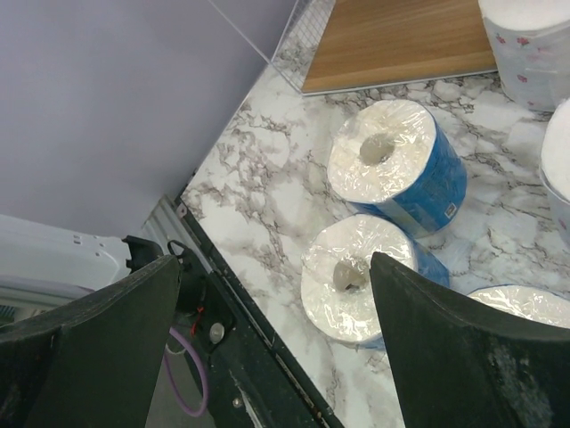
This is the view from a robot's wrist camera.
Estimate the true distance between point (294, 280) and point (21, 335). Tell me briefly.
=> About 407 mm apart.
Any idea how far point (78, 259) is from point (223, 13)? Tell me briefly.
=> Straight line: 452 mm.
Range to point (207, 59)? Tell me briefly.
=> That's 677 mm.
How far do you reckon point (207, 59) is from point (527, 149)? Tell me briefly.
=> About 570 mm.
Seen from the camera, which is farther off, point (527, 149) or point (294, 280)? Tell me briefly.
=> Point (294, 280) is farther.
